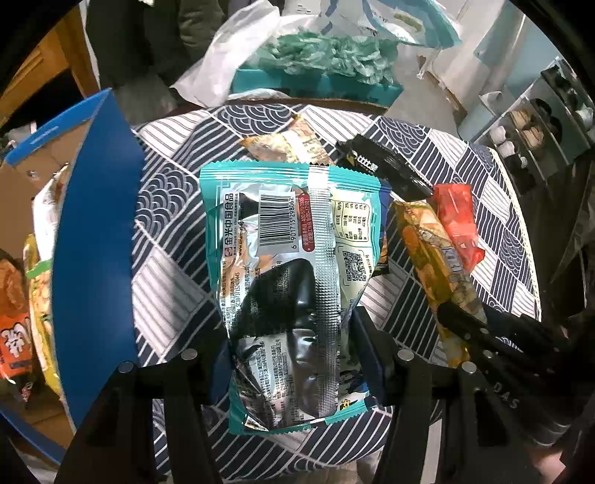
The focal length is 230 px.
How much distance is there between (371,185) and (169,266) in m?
0.169

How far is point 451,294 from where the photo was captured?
0.469 feet

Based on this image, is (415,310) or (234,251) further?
(415,310)

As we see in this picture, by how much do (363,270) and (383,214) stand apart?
0.111 ft

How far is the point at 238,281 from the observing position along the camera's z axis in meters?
0.092

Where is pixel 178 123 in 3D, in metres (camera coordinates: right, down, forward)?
(-0.140, -0.151, 0.214)

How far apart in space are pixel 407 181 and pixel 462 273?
92 mm

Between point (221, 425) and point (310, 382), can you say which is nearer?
point (310, 382)

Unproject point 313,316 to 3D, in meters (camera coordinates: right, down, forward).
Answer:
(0.007, 0.028, 0.094)

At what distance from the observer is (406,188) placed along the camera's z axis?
0.593ft

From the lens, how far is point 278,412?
3.49 inches

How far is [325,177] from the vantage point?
0.107 meters

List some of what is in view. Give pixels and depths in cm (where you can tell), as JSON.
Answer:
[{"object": "teal foil snack pouch", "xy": [290, 238], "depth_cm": 9.8}, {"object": "blue-sided cardboard box", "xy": [97, 230]}]

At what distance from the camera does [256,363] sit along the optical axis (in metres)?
0.088

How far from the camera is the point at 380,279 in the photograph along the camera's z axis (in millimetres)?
223

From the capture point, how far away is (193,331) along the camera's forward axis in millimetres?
162

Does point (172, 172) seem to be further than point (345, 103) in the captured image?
No

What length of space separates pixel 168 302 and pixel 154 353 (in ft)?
0.161
